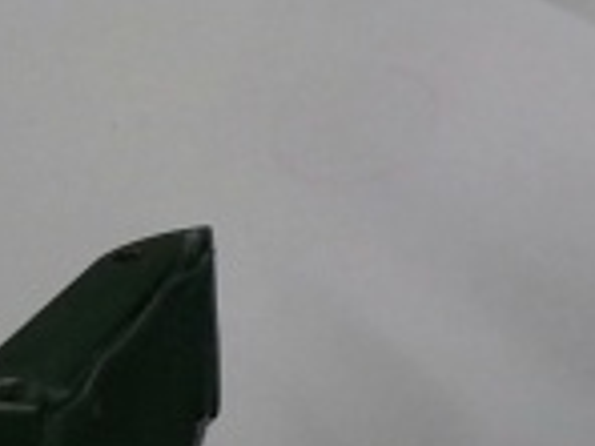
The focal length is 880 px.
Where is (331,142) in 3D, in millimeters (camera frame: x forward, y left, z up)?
(201, -8, 18)

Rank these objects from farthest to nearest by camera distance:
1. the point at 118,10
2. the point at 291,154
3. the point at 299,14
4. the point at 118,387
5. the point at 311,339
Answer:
the point at 118,10 → the point at 299,14 → the point at 291,154 → the point at 311,339 → the point at 118,387

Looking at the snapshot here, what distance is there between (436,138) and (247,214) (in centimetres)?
4.5

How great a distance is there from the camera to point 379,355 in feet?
0.529

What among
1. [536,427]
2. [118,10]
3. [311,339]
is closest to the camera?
[536,427]

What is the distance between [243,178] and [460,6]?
0.244 feet

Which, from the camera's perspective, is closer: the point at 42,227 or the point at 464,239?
the point at 464,239

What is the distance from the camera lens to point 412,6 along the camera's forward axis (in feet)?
0.745

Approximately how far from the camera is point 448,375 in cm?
15.4

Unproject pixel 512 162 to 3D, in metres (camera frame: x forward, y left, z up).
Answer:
(0.183, -0.046, 0.013)

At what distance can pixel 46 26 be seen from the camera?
25.9 cm

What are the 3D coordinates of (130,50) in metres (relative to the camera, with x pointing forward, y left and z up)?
(0.242, 0.043, 0.046)

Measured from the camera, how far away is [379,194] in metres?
0.187

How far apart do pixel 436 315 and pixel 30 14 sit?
0.163m

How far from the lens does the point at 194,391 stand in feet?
0.293

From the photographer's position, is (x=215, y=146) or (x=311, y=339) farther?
(x=215, y=146)

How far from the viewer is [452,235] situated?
0.573 feet

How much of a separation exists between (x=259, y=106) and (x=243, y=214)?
0.034 metres

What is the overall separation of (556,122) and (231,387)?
90mm

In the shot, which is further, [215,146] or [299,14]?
[299,14]

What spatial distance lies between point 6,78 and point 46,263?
2.81 inches

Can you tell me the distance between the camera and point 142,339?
3.07 inches

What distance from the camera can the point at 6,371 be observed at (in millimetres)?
71
